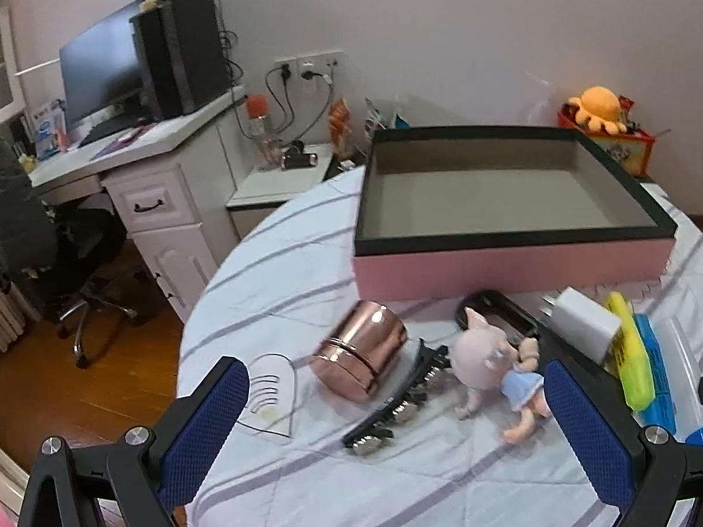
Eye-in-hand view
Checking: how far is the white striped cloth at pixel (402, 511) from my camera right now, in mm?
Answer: The depth is 155 millimeters.
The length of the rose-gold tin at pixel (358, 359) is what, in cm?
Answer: I'd put the rose-gold tin at pixel (358, 359) at 6.4 centimeters.
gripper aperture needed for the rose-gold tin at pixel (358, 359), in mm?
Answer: I'd put it at 43 millimeters.
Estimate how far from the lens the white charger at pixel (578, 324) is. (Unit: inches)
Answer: It's roughly 8.4 inches from the lens.
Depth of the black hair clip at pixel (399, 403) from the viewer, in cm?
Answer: Around 20.0 centimeters.
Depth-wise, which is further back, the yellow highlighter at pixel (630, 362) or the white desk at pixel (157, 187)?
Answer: I'd go with the white desk.
